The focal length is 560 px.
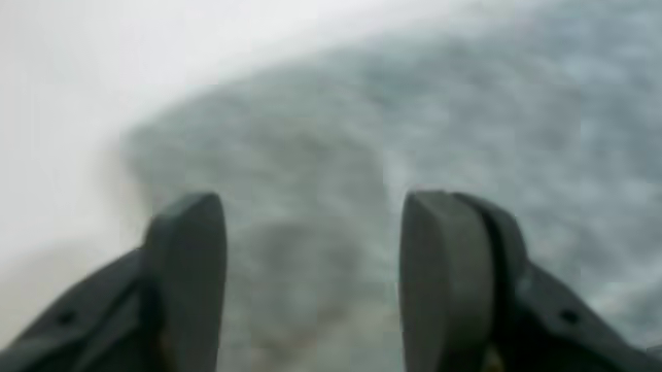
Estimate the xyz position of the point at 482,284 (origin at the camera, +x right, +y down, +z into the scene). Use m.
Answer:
(0.022, 0.015, 0.081)

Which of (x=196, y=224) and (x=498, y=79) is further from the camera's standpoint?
(x=498, y=79)

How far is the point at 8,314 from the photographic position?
19.3 centimetres

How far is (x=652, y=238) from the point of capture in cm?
15.6

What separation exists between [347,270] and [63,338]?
106 millimetres

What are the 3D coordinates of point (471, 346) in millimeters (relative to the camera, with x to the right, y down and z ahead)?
(21, 24, 80)

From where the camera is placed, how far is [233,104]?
17.2cm

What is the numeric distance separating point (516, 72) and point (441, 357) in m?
0.10

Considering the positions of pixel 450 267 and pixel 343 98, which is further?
pixel 343 98

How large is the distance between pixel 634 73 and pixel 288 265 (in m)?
0.11

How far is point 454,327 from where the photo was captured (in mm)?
80

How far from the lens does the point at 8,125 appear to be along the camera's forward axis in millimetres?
184

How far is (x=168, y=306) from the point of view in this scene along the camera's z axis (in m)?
0.08

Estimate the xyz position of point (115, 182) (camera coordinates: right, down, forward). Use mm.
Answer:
(-70, 0, 183)

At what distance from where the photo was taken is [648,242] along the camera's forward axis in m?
0.16

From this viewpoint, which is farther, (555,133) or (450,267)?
(555,133)

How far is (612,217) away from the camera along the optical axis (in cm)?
15.8

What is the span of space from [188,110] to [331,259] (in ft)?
0.20

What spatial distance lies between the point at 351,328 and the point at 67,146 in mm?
108

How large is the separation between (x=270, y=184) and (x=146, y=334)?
0.09 m

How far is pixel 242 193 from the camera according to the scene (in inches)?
6.88
